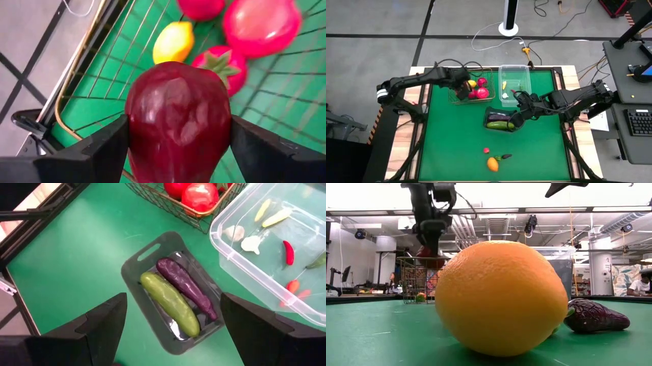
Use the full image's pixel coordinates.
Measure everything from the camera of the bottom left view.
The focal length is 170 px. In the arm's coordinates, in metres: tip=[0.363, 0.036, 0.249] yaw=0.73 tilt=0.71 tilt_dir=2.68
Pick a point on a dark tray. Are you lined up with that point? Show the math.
Dark tray: pixel (140, 266)
Where the gripper would land if lowered straight down: (204, 317)
Gap right in the picture ≈ -0.126 m
Gap up in the picture ≈ 0.105 m
Picture right, in the arm's axes = (cos(yaw), sin(yaw)) = (cos(0.73), sin(0.73)) = (0.745, 0.667)
Picture up, in the arm's axes = (-sin(yaw), cos(yaw)) = (-0.667, 0.745)
Move = gap right × picture right + gap up × picture up = -0.126 × (0.745, 0.667) + 0.105 × (-0.667, 0.745) = (-0.164, -0.006) m
Goal = tip + move = (0.363, 0.036) + (-0.164, -0.006) = (0.199, 0.030) m
Length of the move = √((-0.164)² + (-0.006)²) = 0.164 m
Lined up (within 0.02 m)? 0.164 ≥ 0.02, so no
